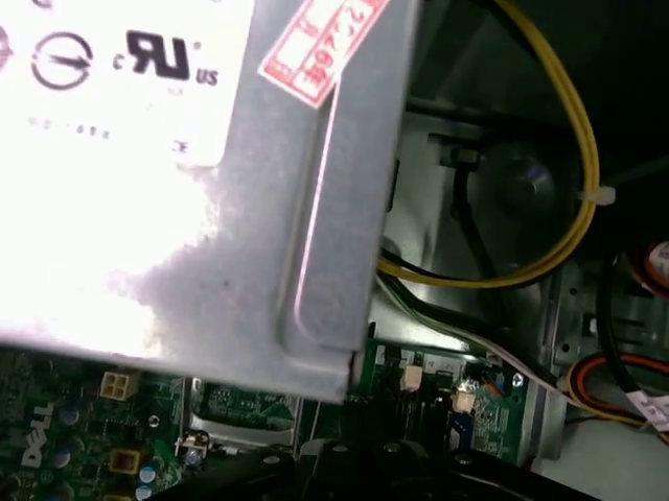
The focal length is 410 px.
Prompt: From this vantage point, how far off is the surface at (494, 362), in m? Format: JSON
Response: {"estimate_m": 0.178}

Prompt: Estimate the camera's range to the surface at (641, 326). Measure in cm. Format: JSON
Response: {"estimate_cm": 18.8}

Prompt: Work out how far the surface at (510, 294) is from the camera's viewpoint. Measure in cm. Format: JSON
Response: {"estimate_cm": 19.3}

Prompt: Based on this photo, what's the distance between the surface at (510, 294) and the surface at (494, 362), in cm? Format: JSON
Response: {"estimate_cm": 3.4}

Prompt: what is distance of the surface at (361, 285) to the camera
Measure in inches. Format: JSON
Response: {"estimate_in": 1.5}

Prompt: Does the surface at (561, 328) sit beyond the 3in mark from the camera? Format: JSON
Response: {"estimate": true}

